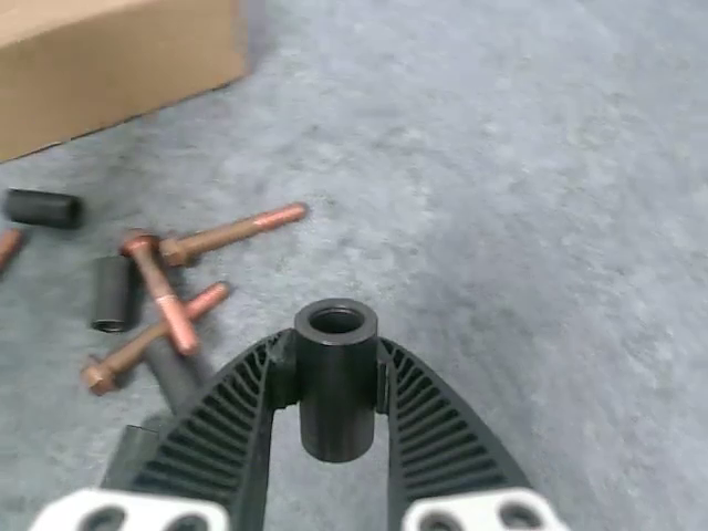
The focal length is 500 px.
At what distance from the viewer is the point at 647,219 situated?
0.28m

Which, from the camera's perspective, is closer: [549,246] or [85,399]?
[85,399]

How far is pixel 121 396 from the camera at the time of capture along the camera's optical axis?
23.1 centimetres

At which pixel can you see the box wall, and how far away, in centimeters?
(112, 66), 25.4 centimeters

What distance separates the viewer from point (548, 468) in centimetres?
22.2

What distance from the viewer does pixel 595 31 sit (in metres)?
0.34

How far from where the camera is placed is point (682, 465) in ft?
0.74

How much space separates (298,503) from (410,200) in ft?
0.53

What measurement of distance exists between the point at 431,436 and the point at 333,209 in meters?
0.20

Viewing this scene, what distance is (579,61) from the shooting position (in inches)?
12.96

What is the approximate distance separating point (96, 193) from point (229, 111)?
0.293 ft

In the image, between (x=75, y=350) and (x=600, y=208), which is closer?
(x=75, y=350)

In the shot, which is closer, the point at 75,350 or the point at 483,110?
the point at 75,350

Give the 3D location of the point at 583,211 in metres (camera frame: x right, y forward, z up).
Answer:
(0.122, 0.280, 0.030)

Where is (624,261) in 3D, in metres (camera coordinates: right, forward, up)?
(0.139, 0.267, 0.002)

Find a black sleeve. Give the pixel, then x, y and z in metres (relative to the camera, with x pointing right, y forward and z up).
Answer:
[334,382], at (-0.007, 0.118, -0.028)

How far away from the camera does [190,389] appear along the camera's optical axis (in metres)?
0.22

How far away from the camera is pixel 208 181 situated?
282mm

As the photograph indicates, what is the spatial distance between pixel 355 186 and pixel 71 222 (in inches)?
5.91
